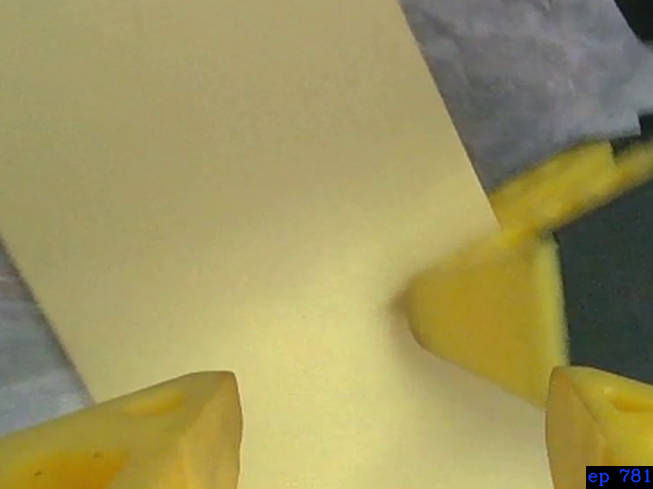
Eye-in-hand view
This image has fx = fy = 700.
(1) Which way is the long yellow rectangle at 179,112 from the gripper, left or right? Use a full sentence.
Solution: With respect to the fingers, the long yellow rectangle at 179,112 is located on the left.
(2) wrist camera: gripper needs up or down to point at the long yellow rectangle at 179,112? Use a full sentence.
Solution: For the fingers to point right at the long yellow rectangle at 179,112, the wrist-cam view says move up.
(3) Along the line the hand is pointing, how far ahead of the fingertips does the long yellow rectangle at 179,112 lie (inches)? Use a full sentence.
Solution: Along the gripper's pointing direction, the long yellow rectangle at 179,112 lies ahead of the fingertips by 2.9 inches.
